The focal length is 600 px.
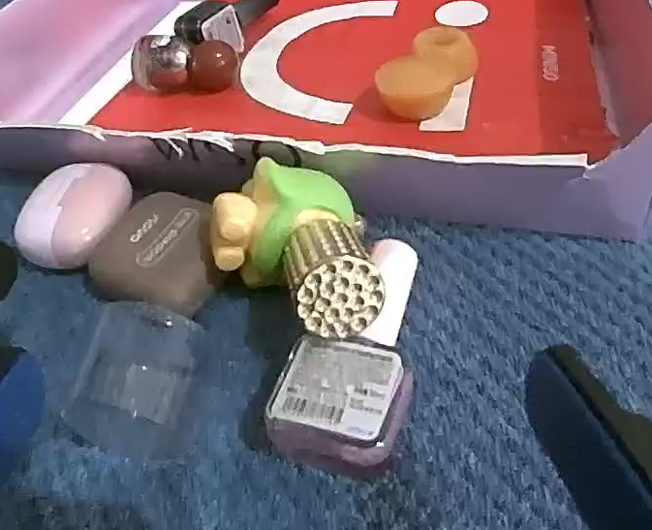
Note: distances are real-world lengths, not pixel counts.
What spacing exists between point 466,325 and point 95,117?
0.739ft

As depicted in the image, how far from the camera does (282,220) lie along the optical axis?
184mm

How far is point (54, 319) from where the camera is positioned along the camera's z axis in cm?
20.8

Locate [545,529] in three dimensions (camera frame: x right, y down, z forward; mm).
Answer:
(59, 72, 141)

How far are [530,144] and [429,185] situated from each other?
6.6cm

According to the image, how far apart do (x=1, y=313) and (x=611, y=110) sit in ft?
0.93

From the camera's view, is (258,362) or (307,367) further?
(258,362)

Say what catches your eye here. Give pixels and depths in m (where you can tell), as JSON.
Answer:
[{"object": "red floor", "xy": [523, 66], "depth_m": 0.287}, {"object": "yellow-green toy", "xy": [273, 222], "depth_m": 0.184}, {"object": "clear cup", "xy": [135, 382]}, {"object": "pink bottle", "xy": [340, 400], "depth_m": 0.156}, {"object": "gold studded cylinder", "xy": [334, 284], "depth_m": 0.164}, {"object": "pink earbud case", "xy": [73, 212], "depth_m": 0.216}]

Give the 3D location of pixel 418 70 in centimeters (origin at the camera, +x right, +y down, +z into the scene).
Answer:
(4.4, -9.0, 26.6)

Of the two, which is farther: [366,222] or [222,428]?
[366,222]

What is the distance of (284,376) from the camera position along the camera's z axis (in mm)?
163

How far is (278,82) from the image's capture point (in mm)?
304

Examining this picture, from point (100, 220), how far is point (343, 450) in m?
0.13

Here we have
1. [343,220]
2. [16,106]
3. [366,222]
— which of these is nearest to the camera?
[343,220]

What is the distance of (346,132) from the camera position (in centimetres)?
26.4

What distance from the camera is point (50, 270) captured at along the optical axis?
226mm

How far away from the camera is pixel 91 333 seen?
7.97 inches

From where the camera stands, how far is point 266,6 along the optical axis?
0.34m
